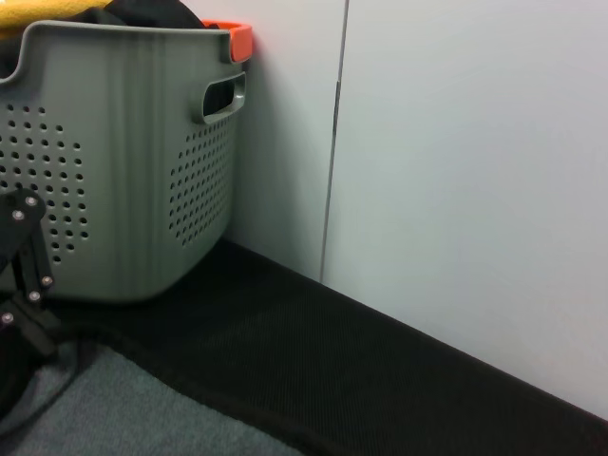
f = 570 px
**Question:** What distance is the white wall at column 475, row 171 from the camera at? Report lengths in cm. Format: JSON
**Answer:** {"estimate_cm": 41}

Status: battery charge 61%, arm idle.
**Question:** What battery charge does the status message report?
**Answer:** The battery charge is 61%.

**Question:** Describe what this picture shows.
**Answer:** A grey-green plastic basket holding some dark, yellow and orange items sits on a black surface beside a white wall, with grey fabric in the foreground.

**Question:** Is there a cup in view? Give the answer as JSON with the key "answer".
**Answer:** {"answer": "no"}

**Question:** If you measured straight from the white wall at column 475, row 171 to the box at column 123, row 161 with a ruler, what would you get? Report lengths in cm. Format: JSON
**Answer:** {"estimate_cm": 24}

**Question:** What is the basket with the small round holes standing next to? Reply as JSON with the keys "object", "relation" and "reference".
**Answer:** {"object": "basket", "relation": "next to", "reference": "white wall"}

